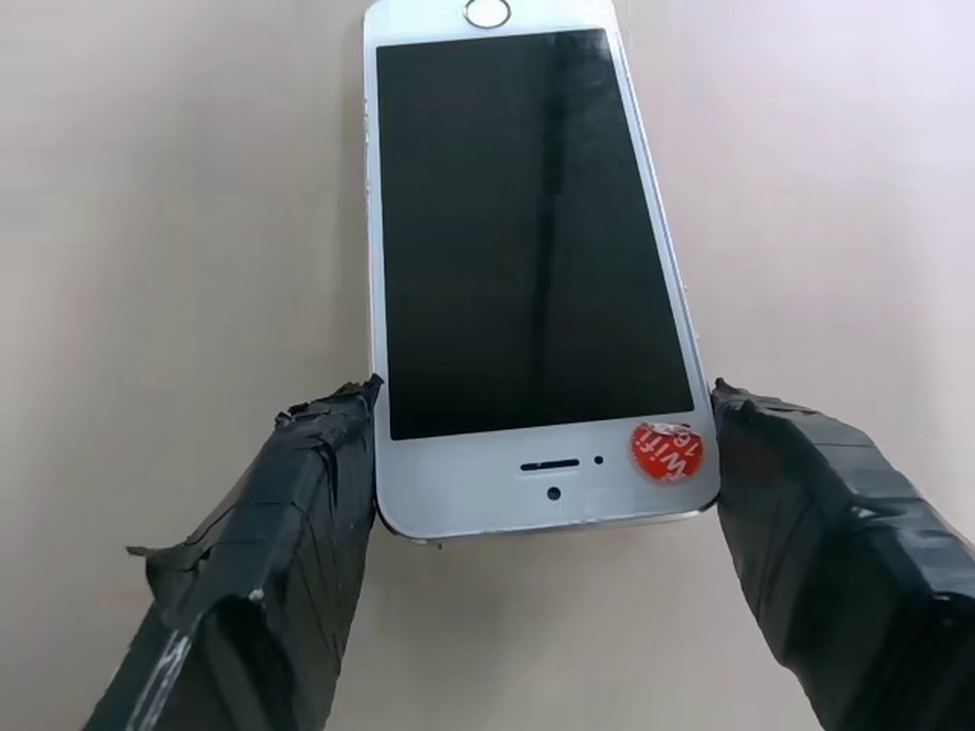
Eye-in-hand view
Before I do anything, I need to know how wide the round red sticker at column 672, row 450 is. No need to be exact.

1 centimetre

